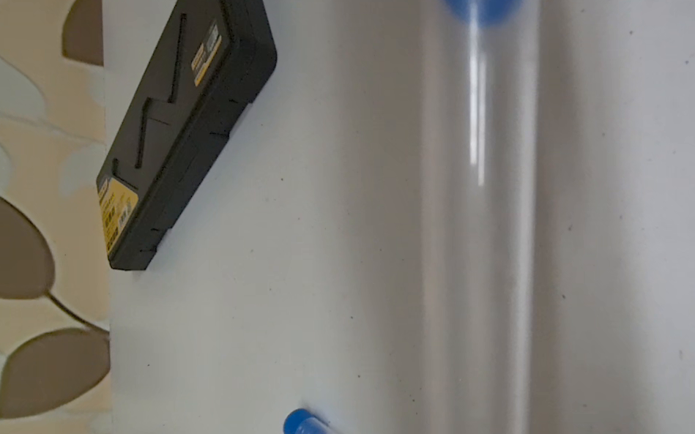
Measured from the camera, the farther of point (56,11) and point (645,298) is point (56,11).
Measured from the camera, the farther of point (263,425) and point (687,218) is point (263,425).
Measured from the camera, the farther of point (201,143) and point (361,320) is point (201,143).
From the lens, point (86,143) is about 62.2 centimeters away.
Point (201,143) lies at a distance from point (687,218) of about 31.2 centimeters.
